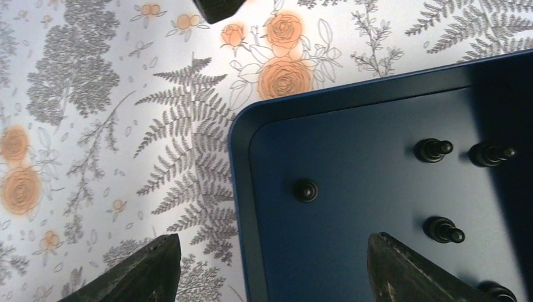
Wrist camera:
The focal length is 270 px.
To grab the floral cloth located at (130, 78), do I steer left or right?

left

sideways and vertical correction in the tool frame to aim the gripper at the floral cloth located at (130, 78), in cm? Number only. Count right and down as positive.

[-11.7, -3.1]

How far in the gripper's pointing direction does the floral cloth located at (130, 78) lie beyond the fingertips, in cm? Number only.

15.3

